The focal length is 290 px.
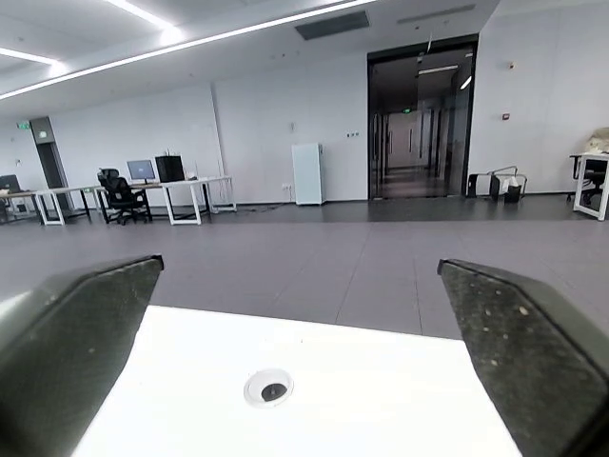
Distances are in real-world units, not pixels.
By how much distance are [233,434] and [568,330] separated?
0.966ft

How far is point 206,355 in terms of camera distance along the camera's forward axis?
0.387m

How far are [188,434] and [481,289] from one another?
0.304 metres

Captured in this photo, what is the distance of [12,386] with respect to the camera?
4.6cm

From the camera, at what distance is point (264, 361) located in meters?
0.365

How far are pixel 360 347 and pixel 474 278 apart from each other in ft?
1.070

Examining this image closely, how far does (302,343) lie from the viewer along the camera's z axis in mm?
396

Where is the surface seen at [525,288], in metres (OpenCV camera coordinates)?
(0.049, 0.009, 0.064)

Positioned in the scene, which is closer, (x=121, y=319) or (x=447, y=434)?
(x=121, y=319)

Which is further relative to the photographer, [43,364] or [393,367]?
[393,367]

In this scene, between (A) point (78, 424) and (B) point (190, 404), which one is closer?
(A) point (78, 424)

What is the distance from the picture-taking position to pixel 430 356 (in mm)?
351

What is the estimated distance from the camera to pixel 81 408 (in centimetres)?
6.0

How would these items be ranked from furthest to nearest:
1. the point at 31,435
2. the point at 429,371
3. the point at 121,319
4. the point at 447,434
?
the point at 429,371
the point at 447,434
the point at 121,319
the point at 31,435

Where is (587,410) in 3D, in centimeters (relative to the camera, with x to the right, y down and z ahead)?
(4.7, 2.7, 4.6)

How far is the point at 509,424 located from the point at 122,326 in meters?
0.096

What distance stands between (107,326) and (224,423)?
0.267m

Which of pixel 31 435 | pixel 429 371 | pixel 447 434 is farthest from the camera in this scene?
pixel 429 371

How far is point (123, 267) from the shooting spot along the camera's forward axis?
77mm

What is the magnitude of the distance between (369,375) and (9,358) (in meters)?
0.336

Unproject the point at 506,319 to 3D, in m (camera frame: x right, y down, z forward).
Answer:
(0.046, 0.017, 0.066)

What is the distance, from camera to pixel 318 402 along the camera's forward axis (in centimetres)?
29.9

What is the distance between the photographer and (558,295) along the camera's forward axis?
0.061 metres
